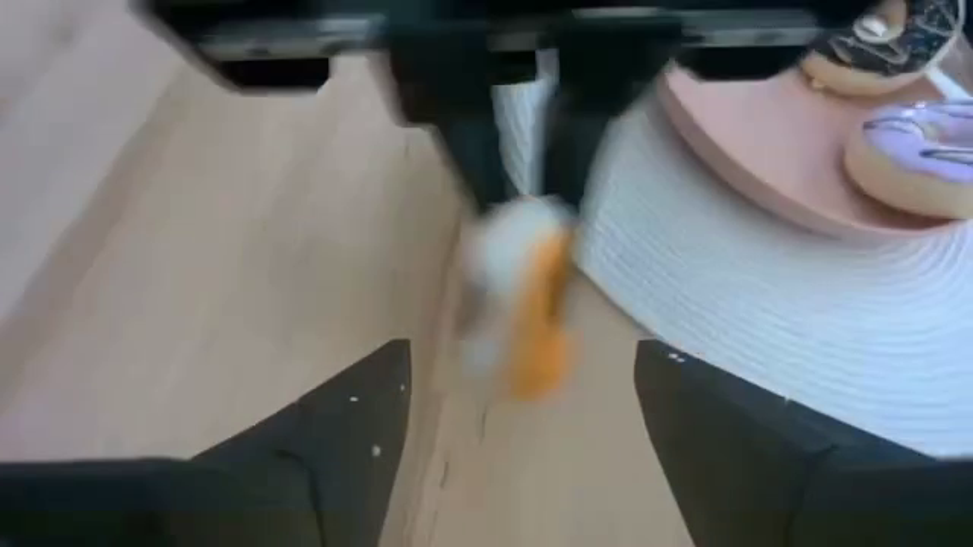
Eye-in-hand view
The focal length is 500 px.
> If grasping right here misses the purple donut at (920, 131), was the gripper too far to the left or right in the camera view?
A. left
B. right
A. left
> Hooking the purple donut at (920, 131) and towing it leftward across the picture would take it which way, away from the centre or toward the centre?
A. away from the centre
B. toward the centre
B. toward the centre
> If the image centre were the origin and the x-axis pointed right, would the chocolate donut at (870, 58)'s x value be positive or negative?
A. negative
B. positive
B. positive
